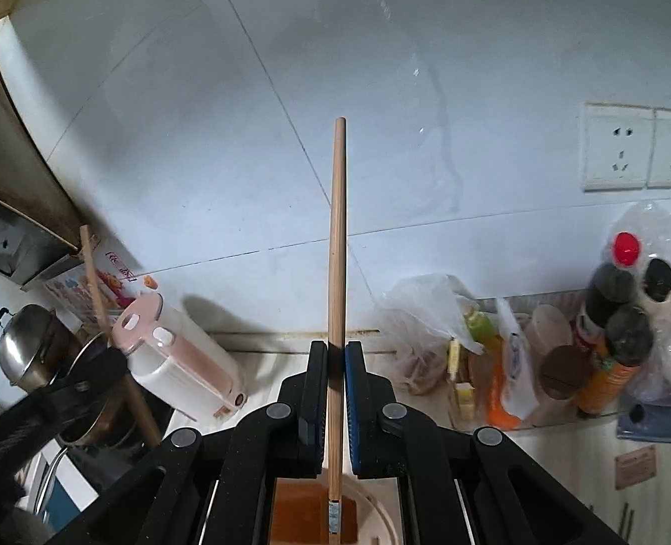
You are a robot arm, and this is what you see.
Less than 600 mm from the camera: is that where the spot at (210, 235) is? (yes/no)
Yes.

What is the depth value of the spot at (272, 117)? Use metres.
It's 0.252 m away.

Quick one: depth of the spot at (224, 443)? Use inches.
About 2.6 in from the camera.

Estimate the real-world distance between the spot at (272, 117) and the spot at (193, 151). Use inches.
4.1 in

